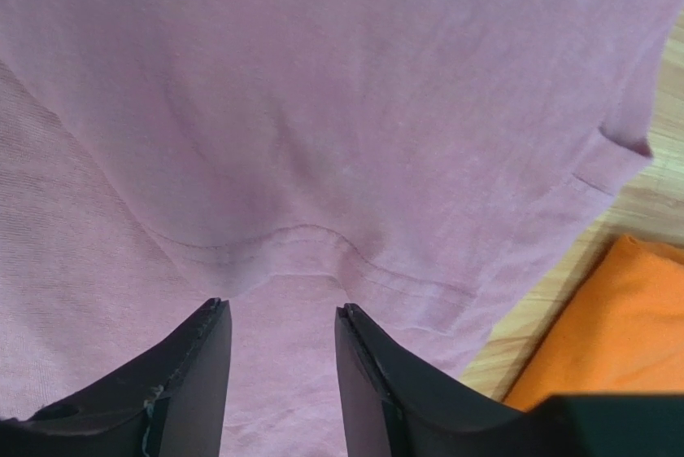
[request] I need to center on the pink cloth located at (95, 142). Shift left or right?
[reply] left
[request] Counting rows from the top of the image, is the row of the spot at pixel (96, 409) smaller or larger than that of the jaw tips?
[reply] larger
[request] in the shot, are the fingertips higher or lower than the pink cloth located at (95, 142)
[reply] lower
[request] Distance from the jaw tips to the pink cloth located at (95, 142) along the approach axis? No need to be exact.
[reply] 3cm
